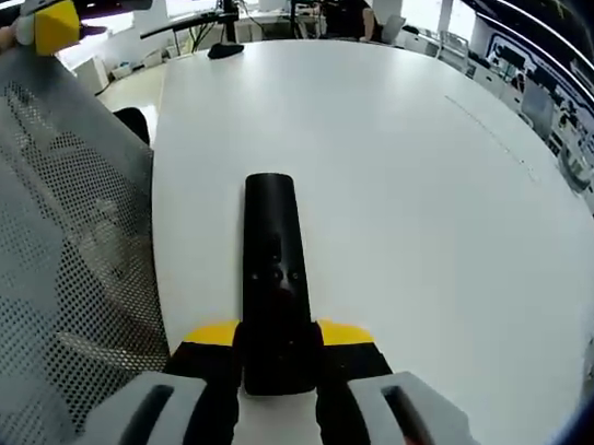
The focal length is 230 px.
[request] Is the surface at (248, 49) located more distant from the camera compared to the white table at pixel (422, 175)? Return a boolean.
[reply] true
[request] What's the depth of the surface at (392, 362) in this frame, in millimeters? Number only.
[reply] 117
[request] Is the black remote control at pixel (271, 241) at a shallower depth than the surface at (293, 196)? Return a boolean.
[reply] true
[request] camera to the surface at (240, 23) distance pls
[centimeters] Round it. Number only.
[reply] 178
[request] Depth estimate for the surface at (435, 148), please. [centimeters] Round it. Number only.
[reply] 25
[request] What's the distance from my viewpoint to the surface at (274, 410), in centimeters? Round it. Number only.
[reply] 10
